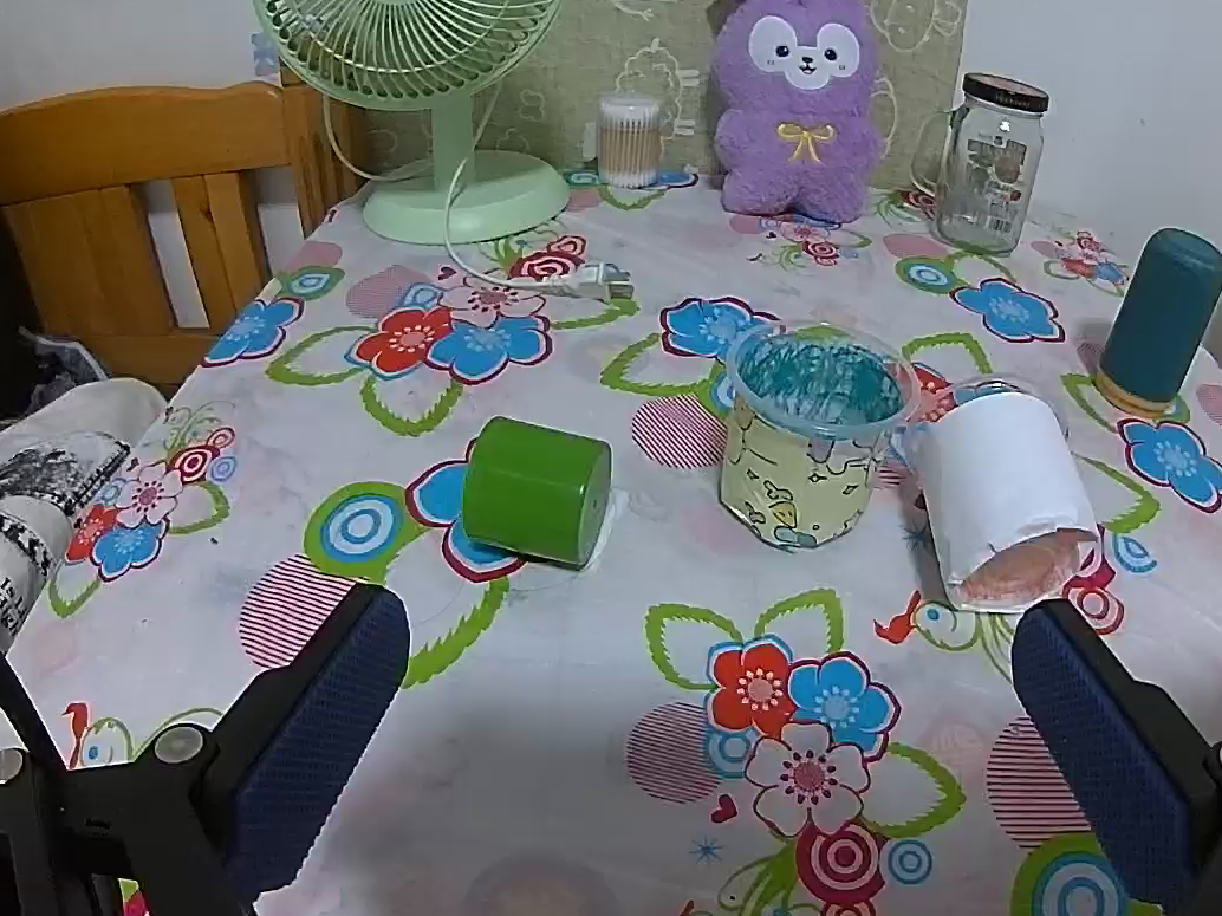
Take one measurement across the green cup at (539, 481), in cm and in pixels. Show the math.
Physical size ≈ 5.1 cm
Opposite edges: (522, 557), (551, 429)
Size in the image = √((551 - 522)² + (557 - 429)²) = 131 px
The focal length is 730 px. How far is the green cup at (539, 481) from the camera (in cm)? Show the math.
Distance from the camera = focal length · physical size / size in the image = 730 · 5.1 / 131 = 28.4 cm
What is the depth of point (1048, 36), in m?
0.602
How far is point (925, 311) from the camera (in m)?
0.485
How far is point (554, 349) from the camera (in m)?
0.413
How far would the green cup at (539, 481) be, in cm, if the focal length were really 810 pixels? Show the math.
Distance from the camera = focal length · physical size / size in the image = 810 · 5.1 / 131 = 31.5 cm
